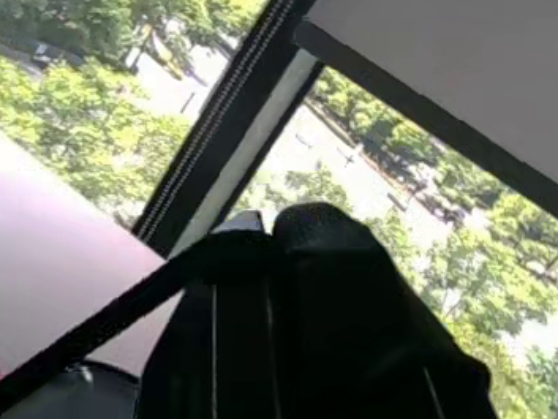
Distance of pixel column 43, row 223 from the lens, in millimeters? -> 546 mm
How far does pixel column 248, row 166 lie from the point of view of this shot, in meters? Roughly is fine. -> 0.85 m
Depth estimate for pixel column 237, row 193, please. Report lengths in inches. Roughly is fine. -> 34 in
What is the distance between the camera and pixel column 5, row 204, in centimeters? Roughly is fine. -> 53 cm
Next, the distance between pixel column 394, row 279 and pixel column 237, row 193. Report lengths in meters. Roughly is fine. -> 0.79 m
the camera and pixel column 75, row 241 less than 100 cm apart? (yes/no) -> Yes
